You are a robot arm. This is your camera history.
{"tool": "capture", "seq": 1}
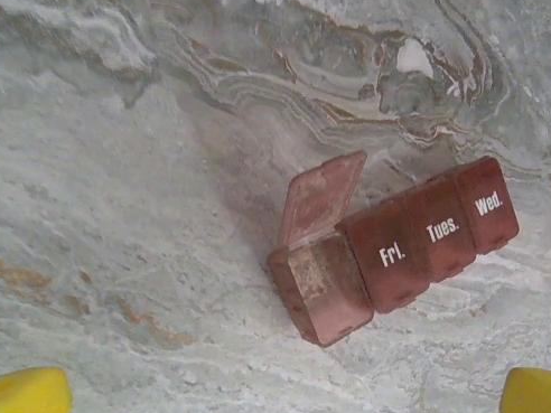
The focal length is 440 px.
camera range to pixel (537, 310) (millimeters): 231
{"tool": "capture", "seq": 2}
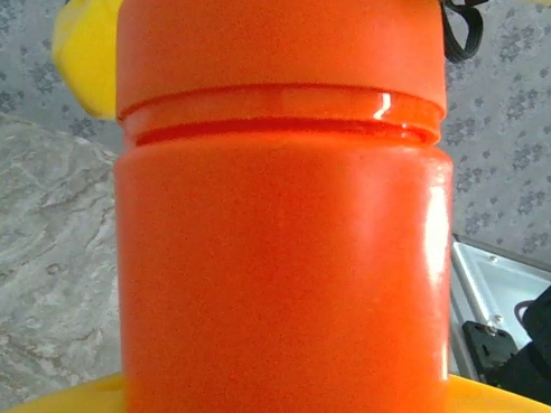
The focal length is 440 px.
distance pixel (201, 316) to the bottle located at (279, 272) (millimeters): 11
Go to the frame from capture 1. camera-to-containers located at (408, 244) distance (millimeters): 175
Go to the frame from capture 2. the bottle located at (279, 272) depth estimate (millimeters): 49
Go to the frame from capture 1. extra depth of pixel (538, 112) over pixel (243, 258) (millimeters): 71
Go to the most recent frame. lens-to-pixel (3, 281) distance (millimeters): 376
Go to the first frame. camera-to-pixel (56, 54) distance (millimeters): 154
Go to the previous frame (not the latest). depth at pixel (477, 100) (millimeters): 227
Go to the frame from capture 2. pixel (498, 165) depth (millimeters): 668
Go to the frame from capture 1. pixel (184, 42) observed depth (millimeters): 172
